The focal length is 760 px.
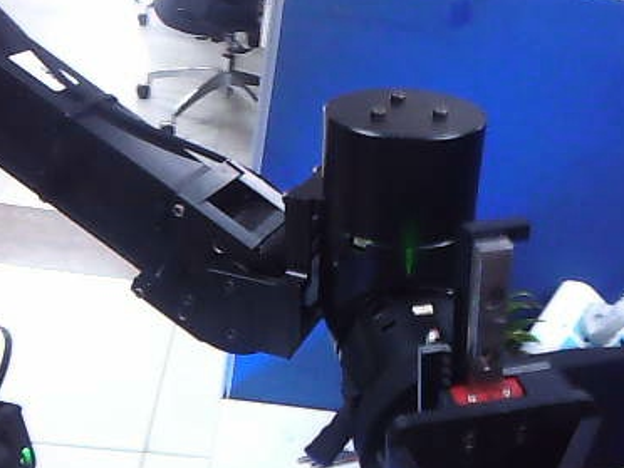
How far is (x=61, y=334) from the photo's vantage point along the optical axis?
6.282 feet

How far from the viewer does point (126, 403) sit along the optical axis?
69.11 inches

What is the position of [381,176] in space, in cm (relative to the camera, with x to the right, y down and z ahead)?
(2.5, -2.0, 27.1)

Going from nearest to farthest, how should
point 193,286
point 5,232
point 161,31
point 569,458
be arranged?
point 569,458, point 193,286, point 5,232, point 161,31

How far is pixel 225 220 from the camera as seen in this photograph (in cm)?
31.4

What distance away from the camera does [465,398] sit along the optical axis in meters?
0.210

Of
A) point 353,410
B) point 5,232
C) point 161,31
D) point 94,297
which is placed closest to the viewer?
point 353,410

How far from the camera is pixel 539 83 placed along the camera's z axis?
580 mm

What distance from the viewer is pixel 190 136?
278.2 cm

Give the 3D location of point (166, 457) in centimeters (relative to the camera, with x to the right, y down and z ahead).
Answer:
(-30.8, 47.5, 163.7)

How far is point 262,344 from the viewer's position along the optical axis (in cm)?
31.8

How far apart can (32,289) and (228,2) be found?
52.20 inches

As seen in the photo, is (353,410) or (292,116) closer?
(353,410)

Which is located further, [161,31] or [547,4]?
[161,31]

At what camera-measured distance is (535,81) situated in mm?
579

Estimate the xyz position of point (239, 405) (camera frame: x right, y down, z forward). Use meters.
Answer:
(-0.072, 0.169, 0.755)

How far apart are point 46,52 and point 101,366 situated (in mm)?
1596

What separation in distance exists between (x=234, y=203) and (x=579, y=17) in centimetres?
35.5

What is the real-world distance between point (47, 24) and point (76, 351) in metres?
2.031

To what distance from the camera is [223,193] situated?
0.331m

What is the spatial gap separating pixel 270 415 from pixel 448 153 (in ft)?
1.738

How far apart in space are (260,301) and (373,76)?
31.0 centimetres

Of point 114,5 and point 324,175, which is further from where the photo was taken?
point 114,5
